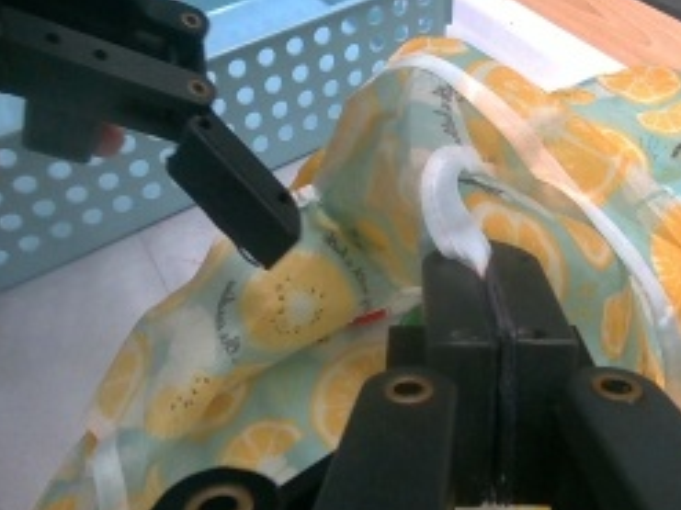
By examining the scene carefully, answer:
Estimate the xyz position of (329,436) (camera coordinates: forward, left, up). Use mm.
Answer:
(228, 3, -69)

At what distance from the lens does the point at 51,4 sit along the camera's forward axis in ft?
0.522

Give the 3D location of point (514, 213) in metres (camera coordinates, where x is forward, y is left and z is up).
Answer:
(0.130, -0.039, 0.009)

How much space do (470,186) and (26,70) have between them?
0.103m

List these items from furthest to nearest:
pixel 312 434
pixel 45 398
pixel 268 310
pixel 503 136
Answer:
pixel 45 398
pixel 312 434
pixel 268 310
pixel 503 136

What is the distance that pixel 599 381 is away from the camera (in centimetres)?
6.8

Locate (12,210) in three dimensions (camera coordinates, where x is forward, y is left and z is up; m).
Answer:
(0.285, 0.143, 0.019)

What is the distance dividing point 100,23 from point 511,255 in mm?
124

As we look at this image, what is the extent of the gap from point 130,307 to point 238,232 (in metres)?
0.152

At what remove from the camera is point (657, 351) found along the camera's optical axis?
5.72 inches

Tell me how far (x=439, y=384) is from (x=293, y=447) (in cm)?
17.0

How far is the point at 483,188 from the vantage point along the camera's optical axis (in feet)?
0.425

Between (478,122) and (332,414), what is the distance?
13.4 centimetres

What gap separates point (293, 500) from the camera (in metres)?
0.061

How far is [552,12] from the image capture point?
1.439ft

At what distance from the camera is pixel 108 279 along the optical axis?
31.0 centimetres

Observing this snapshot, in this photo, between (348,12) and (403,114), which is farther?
(348,12)

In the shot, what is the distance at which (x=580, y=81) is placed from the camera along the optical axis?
0.357 metres

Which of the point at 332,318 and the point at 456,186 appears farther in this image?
the point at 332,318

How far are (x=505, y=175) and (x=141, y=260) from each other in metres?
0.222

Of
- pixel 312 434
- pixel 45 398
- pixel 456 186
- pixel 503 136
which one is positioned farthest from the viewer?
pixel 45 398

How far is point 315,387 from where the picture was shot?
0.781 feet
